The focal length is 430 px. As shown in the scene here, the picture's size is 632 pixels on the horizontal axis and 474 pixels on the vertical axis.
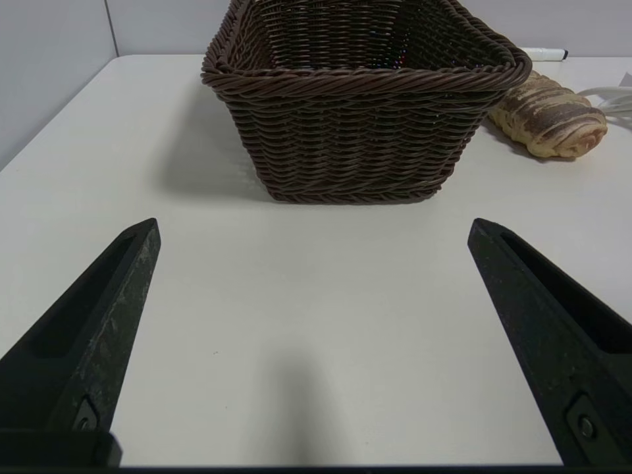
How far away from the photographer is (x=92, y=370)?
0.235 ft

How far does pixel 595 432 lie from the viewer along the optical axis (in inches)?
3.06

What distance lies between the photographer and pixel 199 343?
0.24 m

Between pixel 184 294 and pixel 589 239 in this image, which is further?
pixel 589 239

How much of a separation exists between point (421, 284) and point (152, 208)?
20.6cm

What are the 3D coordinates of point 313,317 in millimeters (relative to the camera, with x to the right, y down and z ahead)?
(-2, 48, 257)

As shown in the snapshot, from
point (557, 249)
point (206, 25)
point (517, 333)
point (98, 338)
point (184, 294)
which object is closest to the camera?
point (98, 338)

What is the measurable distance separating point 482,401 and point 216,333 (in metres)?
0.15

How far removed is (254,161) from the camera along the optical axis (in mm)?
294

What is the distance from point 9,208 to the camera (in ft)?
1.03

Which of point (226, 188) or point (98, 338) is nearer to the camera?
point (98, 338)

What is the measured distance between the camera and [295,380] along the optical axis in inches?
8.94

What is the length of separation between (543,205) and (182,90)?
0.39 meters

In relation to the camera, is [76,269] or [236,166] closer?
[76,269]

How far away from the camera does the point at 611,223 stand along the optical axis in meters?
0.34

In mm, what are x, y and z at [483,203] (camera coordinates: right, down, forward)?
(130, -27, 346)

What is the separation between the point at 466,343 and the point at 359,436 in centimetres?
8.4

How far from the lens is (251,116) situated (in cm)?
26.0

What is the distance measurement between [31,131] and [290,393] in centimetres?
37.9

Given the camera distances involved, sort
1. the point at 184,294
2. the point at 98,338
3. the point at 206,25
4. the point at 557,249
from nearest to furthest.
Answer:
the point at 98,338 < the point at 184,294 < the point at 557,249 < the point at 206,25

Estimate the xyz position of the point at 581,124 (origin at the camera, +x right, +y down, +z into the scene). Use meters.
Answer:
(0.215, -0.092, 0.364)

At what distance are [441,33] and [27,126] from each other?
0.40m

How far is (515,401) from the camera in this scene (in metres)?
0.23
